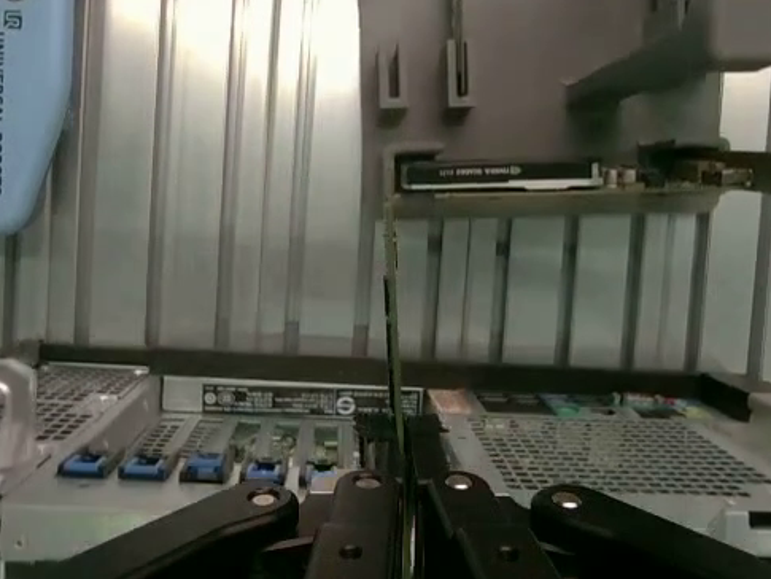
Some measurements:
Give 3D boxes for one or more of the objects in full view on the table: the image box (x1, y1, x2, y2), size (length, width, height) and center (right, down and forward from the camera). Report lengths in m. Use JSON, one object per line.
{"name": "grey plastic holder", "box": [444, 38, 475, 121], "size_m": [0.039, 0.015, 0.032], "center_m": [0.038, -0.114, 0.337]}
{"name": "grey plastic holder", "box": [377, 46, 409, 124], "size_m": [0.040, 0.015, 0.031], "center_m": [0.003, -0.112, 0.335]}

